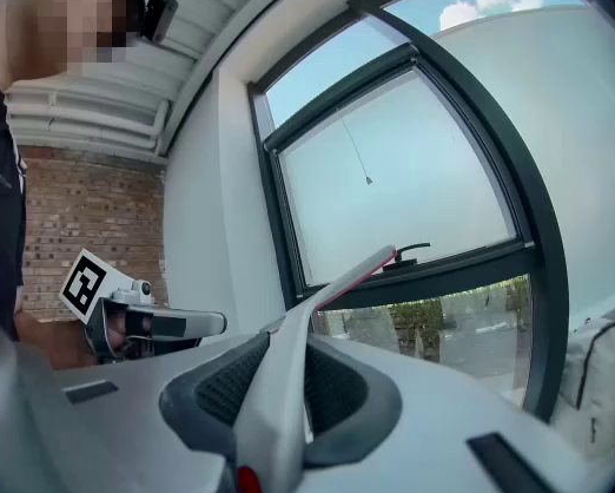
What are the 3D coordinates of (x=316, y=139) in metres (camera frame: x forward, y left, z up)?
(0.813, -0.054, 0.533)

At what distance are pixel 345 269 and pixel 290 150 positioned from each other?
2.271 ft

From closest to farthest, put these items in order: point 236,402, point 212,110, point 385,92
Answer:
1. point 236,402
2. point 385,92
3. point 212,110

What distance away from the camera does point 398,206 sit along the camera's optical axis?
2.026 ft

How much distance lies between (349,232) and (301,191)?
0.329 m

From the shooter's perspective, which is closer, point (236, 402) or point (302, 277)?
point (236, 402)

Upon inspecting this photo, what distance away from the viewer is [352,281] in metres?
0.145

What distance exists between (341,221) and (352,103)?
54.5 cm

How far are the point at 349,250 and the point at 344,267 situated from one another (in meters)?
0.071

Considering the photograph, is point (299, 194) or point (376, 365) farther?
point (299, 194)

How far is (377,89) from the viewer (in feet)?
1.938

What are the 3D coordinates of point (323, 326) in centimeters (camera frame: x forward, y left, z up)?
(78.6, -7.8, -36.7)

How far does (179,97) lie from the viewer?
3.051ft

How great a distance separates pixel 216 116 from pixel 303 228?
0.756 m

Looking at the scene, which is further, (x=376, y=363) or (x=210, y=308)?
(x=210, y=308)

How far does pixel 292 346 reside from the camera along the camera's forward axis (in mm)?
93

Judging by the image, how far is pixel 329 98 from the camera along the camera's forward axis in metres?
0.644

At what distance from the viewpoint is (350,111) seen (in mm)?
704

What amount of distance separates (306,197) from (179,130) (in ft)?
4.789

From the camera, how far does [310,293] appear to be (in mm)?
737

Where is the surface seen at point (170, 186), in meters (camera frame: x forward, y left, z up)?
(1.171, 1.126, 0.499)

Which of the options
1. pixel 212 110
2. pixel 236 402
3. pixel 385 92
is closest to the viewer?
pixel 236 402

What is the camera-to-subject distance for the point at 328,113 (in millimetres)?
687
